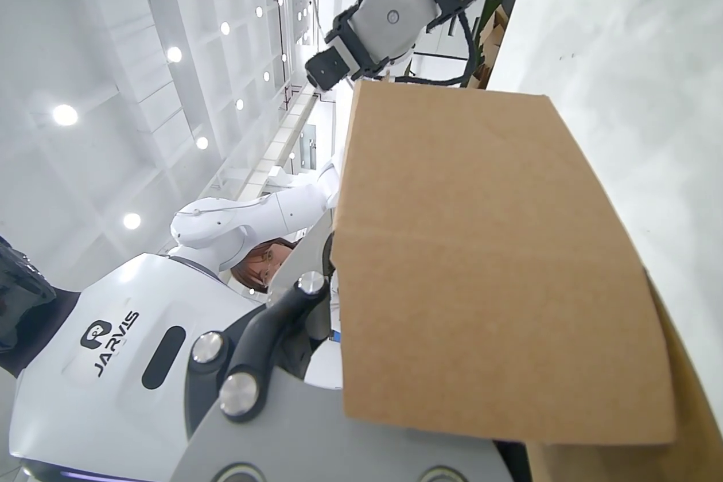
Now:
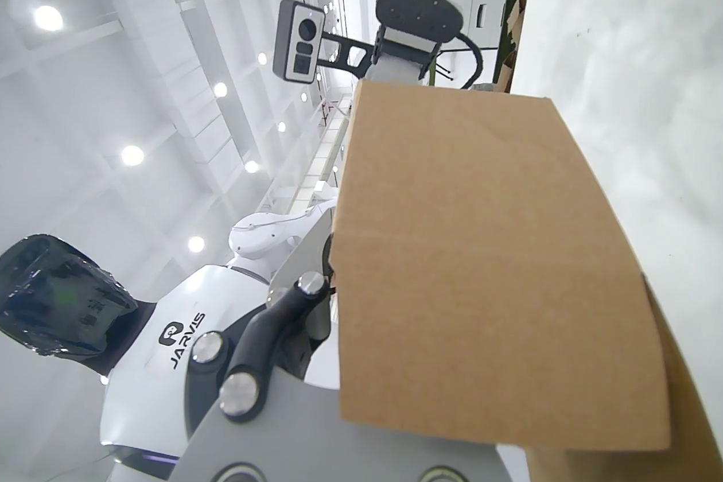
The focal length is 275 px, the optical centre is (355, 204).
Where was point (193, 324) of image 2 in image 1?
[123, 325]
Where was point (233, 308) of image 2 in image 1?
[174, 308]
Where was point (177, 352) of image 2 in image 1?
[102, 356]
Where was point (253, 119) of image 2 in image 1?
[208, 91]
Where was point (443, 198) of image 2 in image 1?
moved
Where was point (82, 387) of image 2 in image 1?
out of view
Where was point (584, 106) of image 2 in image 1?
hidden
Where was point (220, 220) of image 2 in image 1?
[161, 196]
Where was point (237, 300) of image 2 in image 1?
[179, 298]
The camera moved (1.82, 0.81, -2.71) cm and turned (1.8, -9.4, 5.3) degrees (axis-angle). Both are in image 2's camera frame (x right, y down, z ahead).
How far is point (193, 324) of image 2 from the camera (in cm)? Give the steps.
Same point in image 1: (123, 325)
Lens distortion: too large to triangulate
Depth ≈ 36.3 cm
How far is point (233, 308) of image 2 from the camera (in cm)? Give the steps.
Same point in image 1: (174, 308)
Lens distortion: small
Corrected for the turn = (174, 308) rotated by (-1.8, 9.4, -5.3) degrees = (241, 322)
Disparity in y = 322 − 308 = 14 px
Pixels from centre = 322 − 204 = 118 px
Depth = (focal length × move down − pixels from centre × move ahead) / disparity = (275 × 0.81 − 118 × (-2.71)) / 14 = (222.75 − (-319.78)) / 14 = 542.53 / 14 = 38.8 cm
